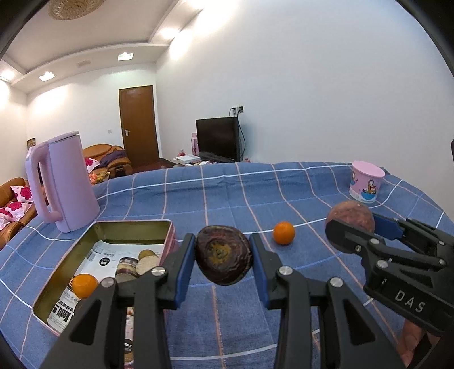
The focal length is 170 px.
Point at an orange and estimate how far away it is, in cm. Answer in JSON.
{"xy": [284, 231], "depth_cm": 23.6}
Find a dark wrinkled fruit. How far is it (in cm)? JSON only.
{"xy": [223, 250], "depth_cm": 10.2}
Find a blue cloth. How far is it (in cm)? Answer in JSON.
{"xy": [218, 320], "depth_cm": 13.9}
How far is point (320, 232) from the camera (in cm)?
25.7
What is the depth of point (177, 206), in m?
0.364
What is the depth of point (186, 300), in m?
0.164
